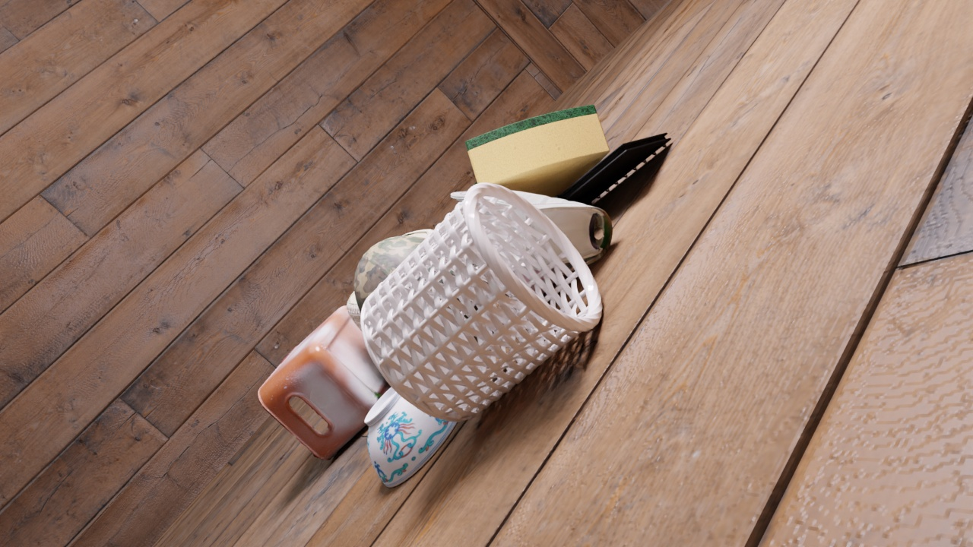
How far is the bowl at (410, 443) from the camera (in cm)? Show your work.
Edges: (444, 419), (386, 486)
True size ~ 11.1 cm
Apparent size = sqrt((444 - 386)**2 + (486 - 419)**2) = 89 px
Focal length ~ 700 px
Distance from the camera = focal length * true size / apparent size = 700 * 11.1 / 89 = 87.3 cm
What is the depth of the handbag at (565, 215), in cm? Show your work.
Edges: (517, 190), (591, 264)
True size ~ 13.9 cm
Apparent size = sqrt((591 - 517)**2 + (264 - 190)**2) = 105 px
Distance from the camera = focal length * true size / apparent size = 700 * 13.9 / 105 = 92.7 cm
